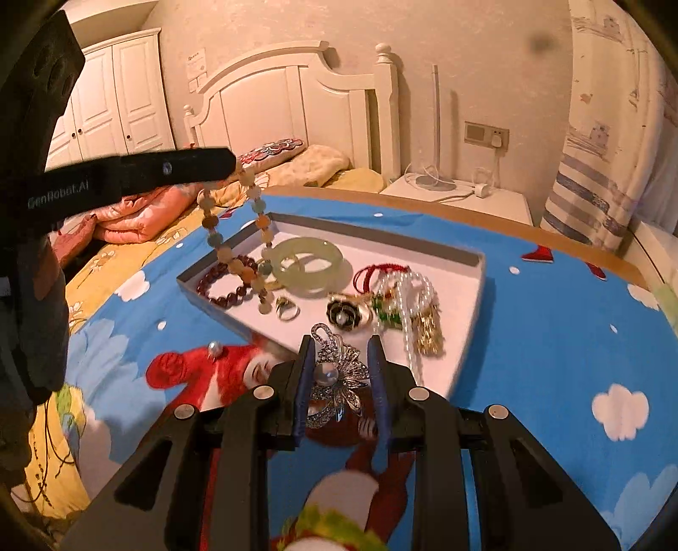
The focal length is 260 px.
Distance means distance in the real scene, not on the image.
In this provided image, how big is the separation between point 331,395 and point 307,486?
0.075 meters

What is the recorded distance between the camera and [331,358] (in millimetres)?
128

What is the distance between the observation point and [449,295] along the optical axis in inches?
9.32

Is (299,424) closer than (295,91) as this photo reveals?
Yes

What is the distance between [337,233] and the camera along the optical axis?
1.040 ft

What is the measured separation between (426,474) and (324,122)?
48.36 inches

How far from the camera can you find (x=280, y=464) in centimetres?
13.6

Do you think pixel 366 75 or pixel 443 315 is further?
pixel 366 75

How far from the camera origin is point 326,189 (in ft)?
1.634

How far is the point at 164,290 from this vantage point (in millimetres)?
292

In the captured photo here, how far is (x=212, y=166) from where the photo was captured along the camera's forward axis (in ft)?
0.362

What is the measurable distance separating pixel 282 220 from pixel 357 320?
0.691 ft

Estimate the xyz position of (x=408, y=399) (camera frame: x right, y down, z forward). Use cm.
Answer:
(2.1, 3.8, 7.5)

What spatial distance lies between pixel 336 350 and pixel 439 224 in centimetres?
26.8

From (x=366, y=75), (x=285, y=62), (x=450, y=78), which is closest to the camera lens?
(x=450, y=78)

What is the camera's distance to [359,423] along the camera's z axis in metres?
0.157

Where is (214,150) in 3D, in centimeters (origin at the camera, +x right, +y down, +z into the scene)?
(-6.3, -6.4, 10.7)

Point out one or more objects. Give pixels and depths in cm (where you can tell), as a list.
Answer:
- ring (287,310)
- dark red bead bracelet (225,286)
- bead string (220,250)
- pearl necklace (407,297)
- white tray (382,235): 28.6 cm
- blue cartoon cloth (551,322): 18.9 cm
